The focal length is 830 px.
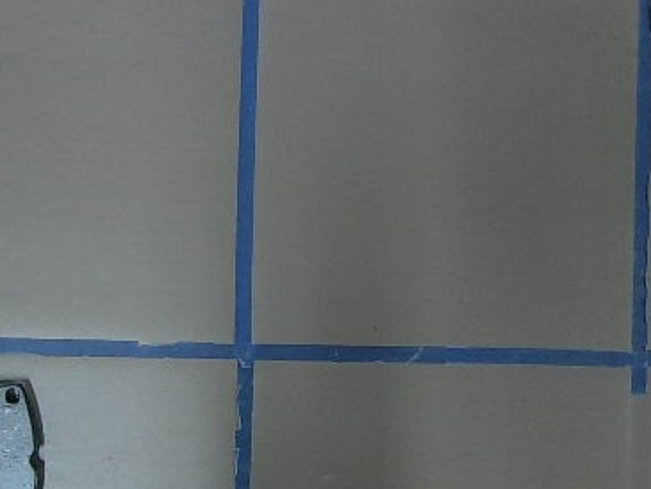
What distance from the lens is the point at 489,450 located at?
504 millimetres

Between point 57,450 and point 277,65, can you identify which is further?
point 277,65

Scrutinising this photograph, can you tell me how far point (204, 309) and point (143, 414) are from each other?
0.07 metres

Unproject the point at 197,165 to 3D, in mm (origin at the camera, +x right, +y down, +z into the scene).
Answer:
(-77, -47, 494)

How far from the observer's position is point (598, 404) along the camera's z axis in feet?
1.69

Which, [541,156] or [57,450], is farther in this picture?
[541,156]

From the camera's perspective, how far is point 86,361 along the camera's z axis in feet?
1.55

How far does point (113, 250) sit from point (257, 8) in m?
0.17

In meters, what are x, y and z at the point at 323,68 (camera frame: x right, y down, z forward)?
(-0.002, -0.106, 0.510)

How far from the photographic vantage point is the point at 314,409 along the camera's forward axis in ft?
1.61

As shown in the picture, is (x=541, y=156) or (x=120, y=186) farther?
(x=541, y=156)

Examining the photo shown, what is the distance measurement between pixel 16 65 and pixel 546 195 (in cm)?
32.8

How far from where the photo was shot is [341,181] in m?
0.51

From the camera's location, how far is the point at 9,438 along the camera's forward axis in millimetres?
455

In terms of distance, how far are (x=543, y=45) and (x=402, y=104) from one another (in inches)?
3.74

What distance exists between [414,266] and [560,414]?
0.416 feet

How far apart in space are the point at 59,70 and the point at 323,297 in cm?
20.7

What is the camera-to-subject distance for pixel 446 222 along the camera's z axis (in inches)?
20.19

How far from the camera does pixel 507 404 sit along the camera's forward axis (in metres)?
0.51

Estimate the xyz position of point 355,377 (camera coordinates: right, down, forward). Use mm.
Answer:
(18, 80, 496)

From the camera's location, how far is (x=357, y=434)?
0.49 metres
